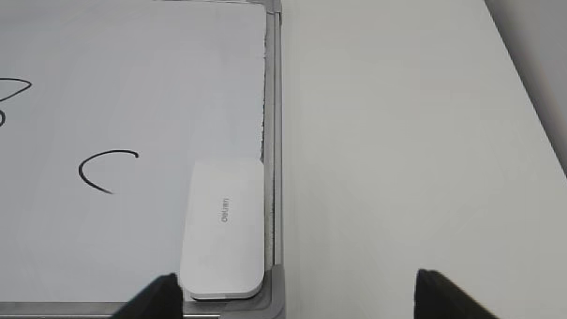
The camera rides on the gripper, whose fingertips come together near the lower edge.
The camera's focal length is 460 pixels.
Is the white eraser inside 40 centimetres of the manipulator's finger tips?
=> yes
